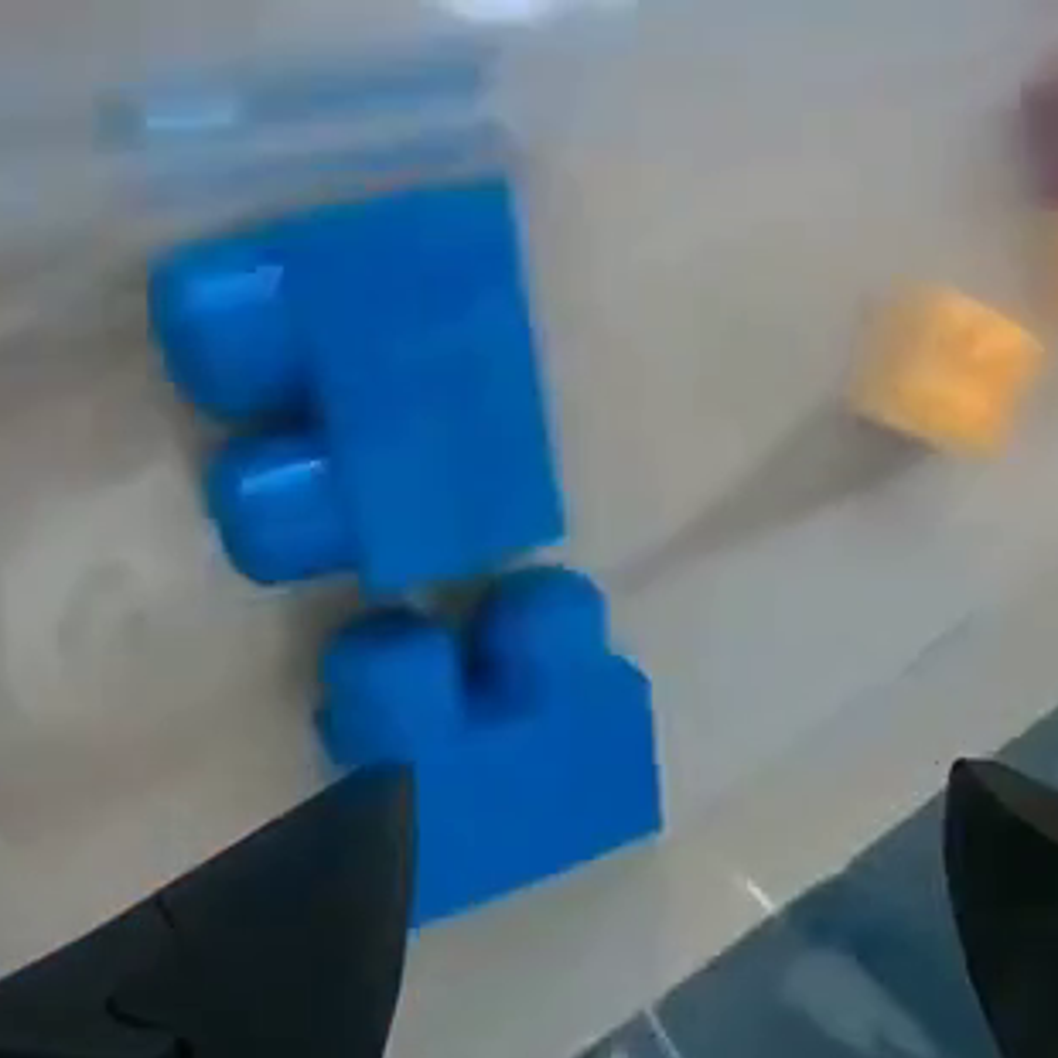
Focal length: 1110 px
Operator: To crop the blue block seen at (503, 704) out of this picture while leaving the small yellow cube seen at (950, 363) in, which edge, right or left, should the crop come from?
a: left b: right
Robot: a: left
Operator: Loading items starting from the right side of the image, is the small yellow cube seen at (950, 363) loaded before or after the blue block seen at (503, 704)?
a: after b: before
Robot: b: before
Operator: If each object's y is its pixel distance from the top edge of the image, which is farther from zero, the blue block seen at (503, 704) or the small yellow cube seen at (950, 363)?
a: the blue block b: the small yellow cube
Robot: a: the blue block
